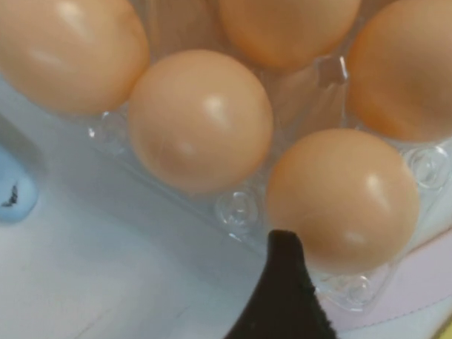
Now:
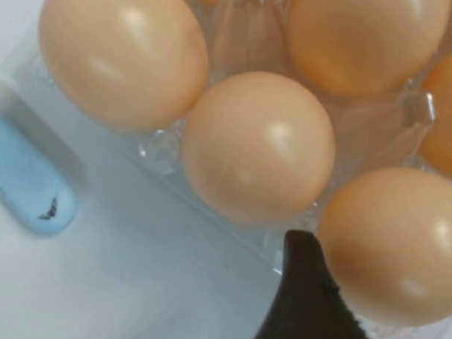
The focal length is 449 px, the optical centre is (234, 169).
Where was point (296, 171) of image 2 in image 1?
[234, 140]
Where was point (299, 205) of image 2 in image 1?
[241, 172]
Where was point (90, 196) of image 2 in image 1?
[51, 182]
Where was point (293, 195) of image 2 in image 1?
[233, 163]
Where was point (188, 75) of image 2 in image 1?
[126, 56]
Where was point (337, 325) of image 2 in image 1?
on the gripper
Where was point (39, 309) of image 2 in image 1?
[13, 294]
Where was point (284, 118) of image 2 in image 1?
[218, 91]
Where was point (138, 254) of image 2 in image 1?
[103, 233]
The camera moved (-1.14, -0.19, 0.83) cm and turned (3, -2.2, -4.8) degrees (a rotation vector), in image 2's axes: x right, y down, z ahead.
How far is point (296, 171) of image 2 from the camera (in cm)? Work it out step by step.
In image 1: (234, 140)
Lens distortion: small
Without the rotation = (234, 140) rotated by (-3, 2.2, 4.8) degrees = (253, 164)
Parallax in x = 253 - 296 = -43 px
Pixels from centre = 253 - 234 = 19 px
Depth = (focal length * move right - pixels from centre * move ahead) / parallax = (449 * (-1.14) - 19 * 0.83) / (-43) = (-511.86 - 15.77) / (-43) = -527.63 / (-43) = 12.3 cm
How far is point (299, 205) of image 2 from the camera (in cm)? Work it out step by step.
In image 1: (241, 172)
Lens distortion: small
Without the rotation = (241, 172) rotated by (-3, 2.2, 4.8) degrees = (257, 197)
Parallax in x = 257 - 299 = -42 px
Pixels from centre = 257 - 234 = 23 px
Depth = (focal length * move right - pixels from centre * move ahead) / parallax = (449 * (-1.14) - 23 * 0.83) / (-42) = (-511.86 - 19.09) / (-42) = -530.95 / (-42) = 12.6 cm
